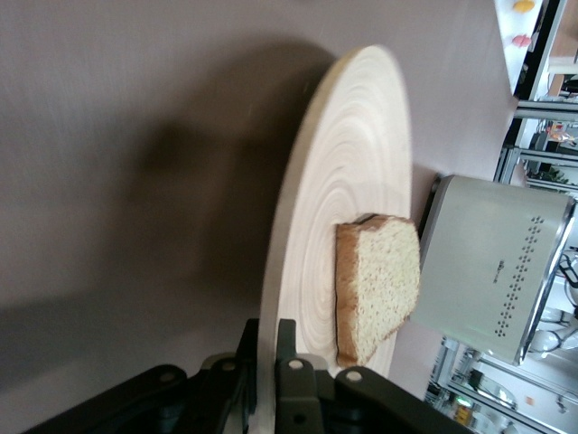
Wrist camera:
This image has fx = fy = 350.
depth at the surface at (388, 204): 12.4 in
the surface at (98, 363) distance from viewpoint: 6.2 in
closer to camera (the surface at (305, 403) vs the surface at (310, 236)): the surface at (305, 403)
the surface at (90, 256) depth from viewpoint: 5.6 in
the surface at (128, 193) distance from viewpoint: 5.9 in
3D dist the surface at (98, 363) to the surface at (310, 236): 4.9 in
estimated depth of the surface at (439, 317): 20.2 in
